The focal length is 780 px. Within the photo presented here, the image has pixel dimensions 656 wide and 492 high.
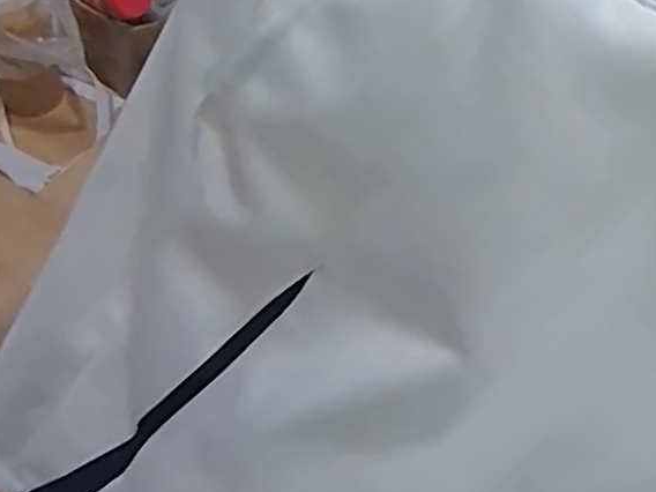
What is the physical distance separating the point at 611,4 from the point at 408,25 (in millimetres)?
56

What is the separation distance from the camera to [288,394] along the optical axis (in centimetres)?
31.4

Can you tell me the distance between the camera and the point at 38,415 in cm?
42.6

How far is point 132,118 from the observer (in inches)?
13.53

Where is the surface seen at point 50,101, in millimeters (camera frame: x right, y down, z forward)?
(-301, -157, 816)

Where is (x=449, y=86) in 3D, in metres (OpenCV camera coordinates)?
(0.036, -0.048, 0.230)

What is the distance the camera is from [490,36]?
0.716 ft

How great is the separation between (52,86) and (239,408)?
0.59m

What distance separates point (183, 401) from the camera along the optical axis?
1.183ft

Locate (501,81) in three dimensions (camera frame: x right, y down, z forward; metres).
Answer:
(0.049, -0.047, 0.223)

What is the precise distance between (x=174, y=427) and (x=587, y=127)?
0.768 feet

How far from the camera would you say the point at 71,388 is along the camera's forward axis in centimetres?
41.6

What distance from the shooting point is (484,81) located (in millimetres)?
225

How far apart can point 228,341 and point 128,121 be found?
108 millimetres

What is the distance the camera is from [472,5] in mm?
217

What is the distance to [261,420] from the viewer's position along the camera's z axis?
12.64 inches

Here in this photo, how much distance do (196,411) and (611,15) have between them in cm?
24.2
